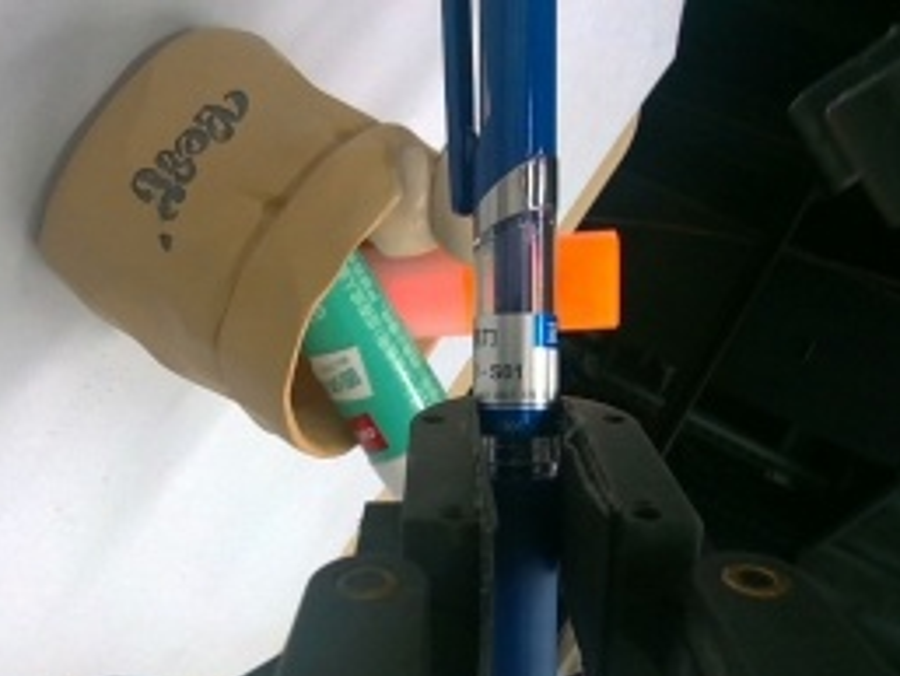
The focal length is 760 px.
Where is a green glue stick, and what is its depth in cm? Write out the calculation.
Pixel: (365, 359)
Edge pixels: (333, 402), (419, 349)
Span in the image = sqrt((419 - 333)**2 + (402 - 349)**2) = 101 px
Physical span ~ 2.4 cm
Distance from the camera = focal length * physical span / span in the image = 760 * 2.4 / 101 = 18.1 cm
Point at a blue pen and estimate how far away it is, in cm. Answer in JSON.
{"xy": [499, 148], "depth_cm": 8.4}
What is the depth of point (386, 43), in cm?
25.9
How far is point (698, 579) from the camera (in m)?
0.067
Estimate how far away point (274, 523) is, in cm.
35.7
